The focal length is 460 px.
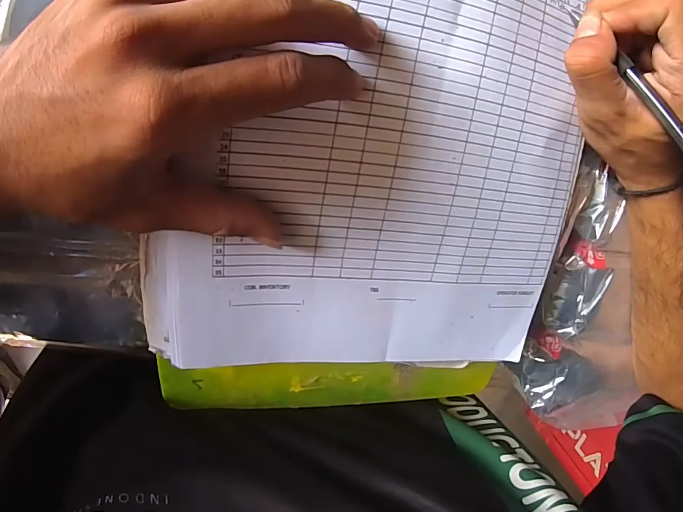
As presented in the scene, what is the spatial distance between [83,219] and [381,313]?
0.158m

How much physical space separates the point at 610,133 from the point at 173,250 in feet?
0.729

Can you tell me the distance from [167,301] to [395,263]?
0.116 m

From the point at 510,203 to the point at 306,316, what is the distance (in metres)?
0.123

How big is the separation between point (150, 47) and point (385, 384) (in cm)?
23.7

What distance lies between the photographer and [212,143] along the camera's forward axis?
0.602ft

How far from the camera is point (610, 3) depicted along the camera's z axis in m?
0.167

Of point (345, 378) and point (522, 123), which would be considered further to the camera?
point (345, 378)

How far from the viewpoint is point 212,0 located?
11.7 cm

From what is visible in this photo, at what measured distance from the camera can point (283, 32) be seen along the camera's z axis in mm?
136

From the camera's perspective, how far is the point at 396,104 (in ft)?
0.630

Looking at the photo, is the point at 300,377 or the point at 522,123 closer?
the point at 522,123

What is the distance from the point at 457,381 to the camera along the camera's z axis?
0.985ft

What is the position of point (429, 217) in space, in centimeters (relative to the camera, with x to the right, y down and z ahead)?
(4.3, -1.9, 22.1)

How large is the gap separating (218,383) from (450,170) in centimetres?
17.6

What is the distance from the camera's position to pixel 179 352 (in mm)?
221

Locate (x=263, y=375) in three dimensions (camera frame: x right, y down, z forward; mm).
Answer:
(-48, 70, 262)

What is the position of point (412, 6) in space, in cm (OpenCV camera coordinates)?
(2.6, -11.0, 17.5)

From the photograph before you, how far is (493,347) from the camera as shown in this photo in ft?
0.892

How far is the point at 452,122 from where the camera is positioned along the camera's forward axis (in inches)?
7.90
